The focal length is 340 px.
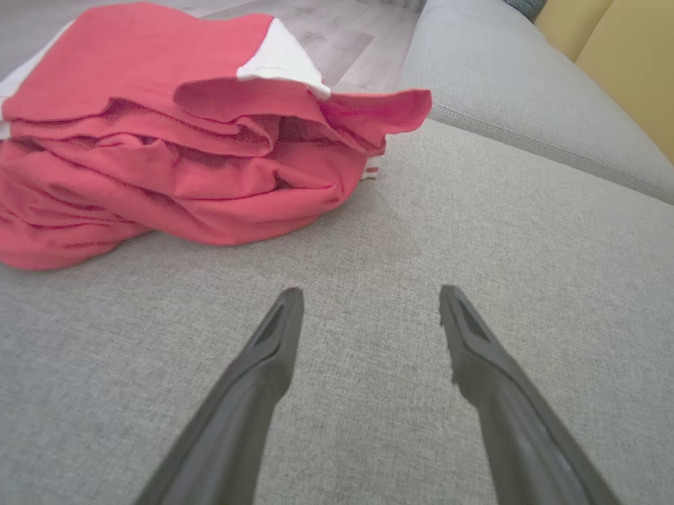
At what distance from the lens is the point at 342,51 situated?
1.760 m

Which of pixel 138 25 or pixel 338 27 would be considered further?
pixel 338 27

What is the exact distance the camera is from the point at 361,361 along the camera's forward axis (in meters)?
0.160

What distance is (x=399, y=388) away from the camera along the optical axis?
6.06 inches

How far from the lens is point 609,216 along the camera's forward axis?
293mm

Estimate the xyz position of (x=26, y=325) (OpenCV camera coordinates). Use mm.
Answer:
(-134, 32, 154)

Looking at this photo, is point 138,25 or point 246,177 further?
point 138,25

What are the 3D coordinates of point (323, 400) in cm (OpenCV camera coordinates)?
(-0.6, 6.4, 14.7)

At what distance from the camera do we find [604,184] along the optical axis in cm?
36.3

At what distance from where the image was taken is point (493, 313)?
18.9 centimetres

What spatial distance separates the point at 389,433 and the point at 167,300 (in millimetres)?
119

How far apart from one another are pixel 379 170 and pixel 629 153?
22.05 inches

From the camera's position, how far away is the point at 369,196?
9.65 inches

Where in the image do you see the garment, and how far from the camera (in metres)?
(180, 139), 0.175 metres

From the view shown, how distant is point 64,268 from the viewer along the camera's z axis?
17.4 centimetres

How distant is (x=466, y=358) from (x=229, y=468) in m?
0.054

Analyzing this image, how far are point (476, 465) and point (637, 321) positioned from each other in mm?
157
